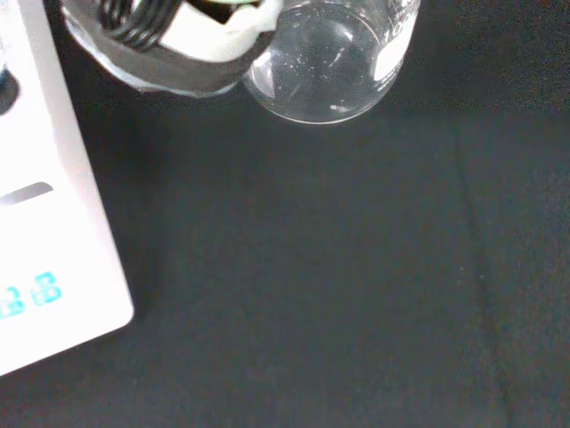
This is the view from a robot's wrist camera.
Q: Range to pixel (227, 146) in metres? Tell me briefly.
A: The distance from the camera to pixel (227, 146) is 0.304 m.
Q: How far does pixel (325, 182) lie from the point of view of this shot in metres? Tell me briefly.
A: The picture puts pixel (325, 182) at a depth of 0.294 m.
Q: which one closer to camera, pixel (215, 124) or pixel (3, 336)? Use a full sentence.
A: For pixel (215, 124) versus pixel (3, 336), closer to the camera is pixel (3, 336).
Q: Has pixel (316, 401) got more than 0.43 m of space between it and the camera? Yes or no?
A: no
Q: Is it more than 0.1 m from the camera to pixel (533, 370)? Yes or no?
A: yes
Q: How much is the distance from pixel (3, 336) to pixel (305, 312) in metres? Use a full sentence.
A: The segment joining pixel (3, 336) and pixel (305, 312) has a length of 0.135 m.
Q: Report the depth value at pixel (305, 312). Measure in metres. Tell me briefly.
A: By my estimate, pixel (305, 312) is 0.268 m from the camera.
